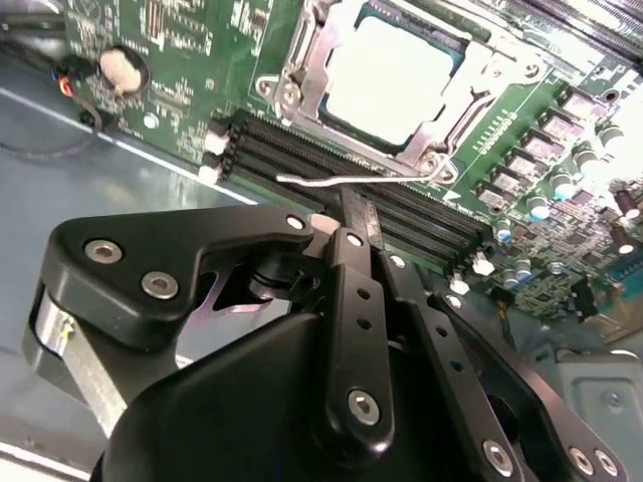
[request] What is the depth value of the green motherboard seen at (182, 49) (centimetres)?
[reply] Approx. 18.0 cm.
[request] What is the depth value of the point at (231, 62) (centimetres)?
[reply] Approx. 17.9 cm.
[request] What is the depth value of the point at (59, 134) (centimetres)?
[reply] Approx. 20.9 cm.
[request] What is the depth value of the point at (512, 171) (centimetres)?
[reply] Approx. 17.8 cm.
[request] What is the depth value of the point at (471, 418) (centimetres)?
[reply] Approx. 7.2 cm.
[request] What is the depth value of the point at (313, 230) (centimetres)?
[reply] Approx. 12.6 cm.
